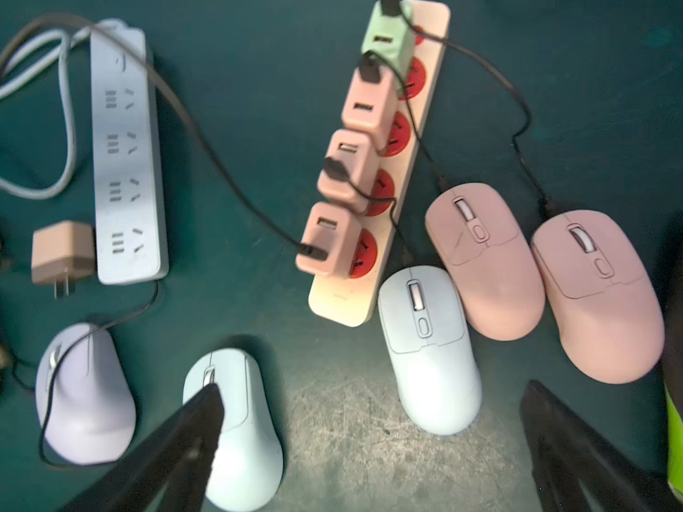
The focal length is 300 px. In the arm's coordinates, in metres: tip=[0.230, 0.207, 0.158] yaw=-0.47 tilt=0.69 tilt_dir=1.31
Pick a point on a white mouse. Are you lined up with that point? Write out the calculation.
White mouse: pixel (427, 348)
Spot straight below the gripper: (400, 352)
Error right in the picture ≈ 0.018 m
Error up in the picture ≈ 0.004 m
Picture right, in the arm's axes = (cos(yaw), sin(yaw)) = (cos(-0.47), sin(-0.47)) = (0.892, -0.453)
Picture up, in the arm's axes = (-sin(yaw), cos(yaw)) = (0.453, 0.892)
Move = error right × picture right + error up × picture up = 0.018 × (0.892, -0.453) + 0.004 × (0.453, 0.892) = (0.018, -0.005) m
Goal = tip + move = (0.230, 0.207) + (0.018, -0.005) = (0.248, 0.202) m
Distance to move = √(0.018² + (-0.005)²) = 0.019 m
Lined up (within 0.02 m)? 0.019 < 0.02, so yes
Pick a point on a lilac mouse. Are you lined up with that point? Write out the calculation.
Lilac mouse: pixel (82, 396)
Spot straight below the gripper: (400, 352)
Error right in the picture ≈ -0.252 m
Error up in the picture ≈ -0.039 m
Picture right, in the arm's axes = (cos(yaw), sin(yaw)) = (cos(-0.47), sin(-0.47)) = (0.892, -0.453)
Picture up, in the arm's axes = (-sin(yaw), cos(yaw)) = (0.453, 0.892)
Move = error right × picture right + error up × picture up = -0.252 × (0.892, -0.453) + (-0.039) × (0.453, 0.892) = (-0.242, 0.079) m
Goal = tip + move = (0.230, 0.207) + (-0.242, 0.079) = (-0.012, 0.286) m
Distance to move = √((-0.242)² + 0.079²) = 0.255 m
Lined up (within 0.02 m)? 0.255 ≥ 0.02, so no
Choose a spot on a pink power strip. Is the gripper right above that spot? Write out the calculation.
Pink power strip: pixel (340, 301)
Spot straight below the gripper: (400, 352)
Error right in the picture ≈ -0.044 m
Error up in the picture ≈ 0.031 m
Picture right, in the arm's axes = (cos(yaw), sin(yaw)) = (cos(-0.47), sin(-0.47)) = (0.892, -0.453)
Picture up, in the arm's axes = (-sin(yaw), cos(yaw)) = (0.453, 0.892)
Move = error right × picture right + error up × picture up = -0.044 × (0.892, -0.453) + 0.031 × (0.453, 0.892) = (-0.025, 0.048) m
Goal = tip + move = (0.230, 0.207) + (-0.025, 0.048) = (0.205, 0.255) m
Distance to move = √((-0.025)² + 0.048²) = 0.054 m
Lined up (within 0.02 m)? 0.054 ≥ 0.02, so no
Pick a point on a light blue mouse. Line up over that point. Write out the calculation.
Light blue mouse: pixel (231, 429)
Spot straight below the gripper: (400, 352)
Error right in the picture ≈ -0.121 m
Error up in the picture ≈ -0.053 m
Picture right, in the arm's axes = (cos(yaw), sin(yaw)) = (cos(-0.47), sin(-0.47)) = (0.892, -0.453)
Picture up, in the arm's axes = (-sin(yaw), cos(yaw)) = (0.453, 0.892)
Move = error right × picture right + error up × picture up = -0.121 × (0.892, -0.453) + (-0.053) × (0.453, 0.892) = (-0.132, 0.008) m
Goal = tip + move = (0.230, 0.207) + (-0.132, 0.008) = (0.098, 0.215) m
Distance to move = √((-0.132)² + 0.008²) = 0.132 m
Already lined up (within 0.02 m)? 0.132 ≥ 0.02, so no
